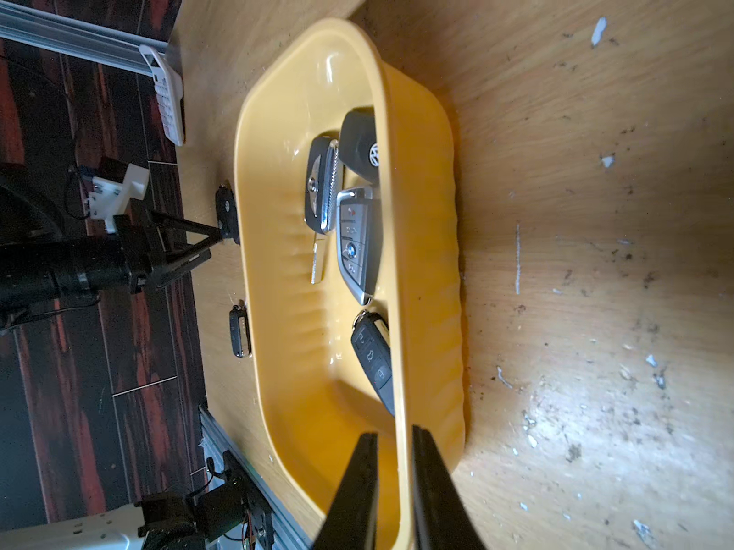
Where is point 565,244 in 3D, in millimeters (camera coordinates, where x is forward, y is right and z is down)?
(126, 85, -12)

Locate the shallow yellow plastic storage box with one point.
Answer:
(436, 285)

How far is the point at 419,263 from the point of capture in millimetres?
130

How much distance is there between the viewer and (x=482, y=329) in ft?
0.530

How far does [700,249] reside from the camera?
95 millimetres

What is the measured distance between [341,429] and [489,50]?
0.832 ft

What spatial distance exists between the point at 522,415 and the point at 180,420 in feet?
2.740

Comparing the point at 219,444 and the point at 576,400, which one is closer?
the point at 576,400

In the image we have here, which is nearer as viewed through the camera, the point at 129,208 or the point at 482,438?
the point at 482,438

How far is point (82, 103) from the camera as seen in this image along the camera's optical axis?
647 millimetres

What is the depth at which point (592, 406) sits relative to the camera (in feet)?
0.412

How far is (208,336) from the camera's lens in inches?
25.00

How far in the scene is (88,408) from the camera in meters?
0.658

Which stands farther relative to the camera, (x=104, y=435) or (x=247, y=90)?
(x=104, y=435)

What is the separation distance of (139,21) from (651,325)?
88.1cm

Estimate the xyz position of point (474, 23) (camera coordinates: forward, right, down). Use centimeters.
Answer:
(14.5, 5.3, -11.4)

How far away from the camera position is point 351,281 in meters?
0.222

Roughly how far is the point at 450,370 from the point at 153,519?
506mm
